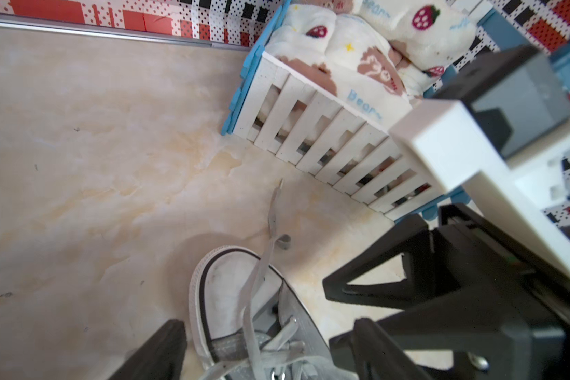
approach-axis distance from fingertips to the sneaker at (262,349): 4 cm
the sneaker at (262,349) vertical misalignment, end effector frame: down 7 cm
